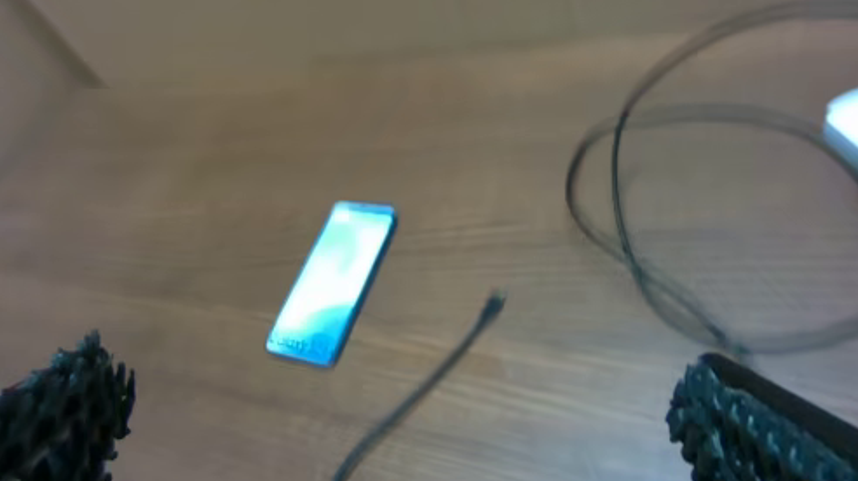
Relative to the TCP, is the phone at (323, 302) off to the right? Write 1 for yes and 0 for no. 0
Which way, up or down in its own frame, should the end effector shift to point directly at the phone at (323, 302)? You'd move down.
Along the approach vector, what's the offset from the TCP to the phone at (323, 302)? About 13.9 inches, forward only.
